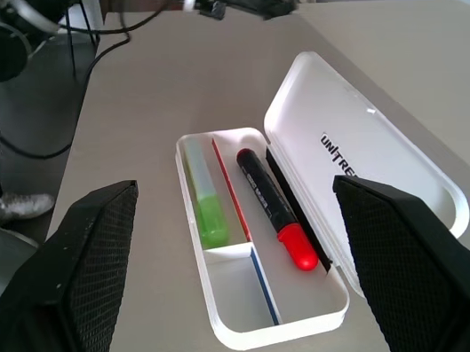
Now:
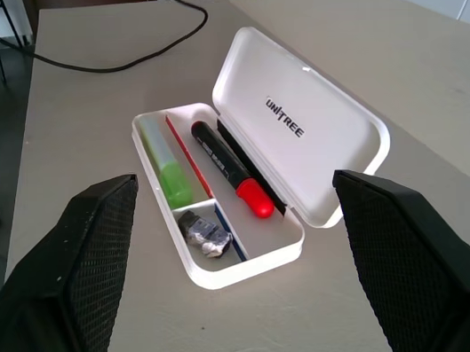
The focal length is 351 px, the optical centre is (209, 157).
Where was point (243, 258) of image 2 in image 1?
[276, 321]
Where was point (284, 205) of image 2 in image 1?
[330, 261]
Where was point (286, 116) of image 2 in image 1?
[342, 158]
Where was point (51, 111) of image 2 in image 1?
[101, 121]
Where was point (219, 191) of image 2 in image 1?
[259, 234]
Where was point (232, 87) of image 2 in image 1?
[286, 115]
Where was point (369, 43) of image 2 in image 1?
[451, 69]
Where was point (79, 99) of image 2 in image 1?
[129, 111]
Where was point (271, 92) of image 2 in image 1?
[328, 128]
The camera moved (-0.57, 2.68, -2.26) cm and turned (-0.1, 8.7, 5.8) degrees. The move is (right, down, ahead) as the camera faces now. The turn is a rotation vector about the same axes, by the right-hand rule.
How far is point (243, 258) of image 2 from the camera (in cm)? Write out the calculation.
Match in image 1: (276, 321)
Lens distortion: small
Without the rotation = (276, 321) rotated by (0.1, -8.7, -5.8) degrees = (238, 312)
Shift in y = 312 - 258 = 54 px
Pixels from centre = 312 - 157 = 155 px
Depth = (focal length × move down - pixels from centre × move ahead) / shift = (351 × 2.68 - 155 × (-2.26)) / 54 = (940.68 - (-350.3)) / 54 = 1290.98 / 54 = 23.9 cm
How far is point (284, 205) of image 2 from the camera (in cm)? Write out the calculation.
Match in image 1: (330, 261)
Lens distortion: small
Without the rotation = (330, 261) rotated by (0.1, -8.7, -5.8) degrees = (282, 246)
Shift in y = 246 - 205 = 41 px
Pixels from centre = 246 - 157 = 89 px
Depth = (focal length × move down - pixels from centre × move ahead) / shift = (351 × 2.68 - 89 × (-2.26)) / 41 = (940.68 - (-201.14)) / 41 = 1141.82 / 41 = 27.8 cm
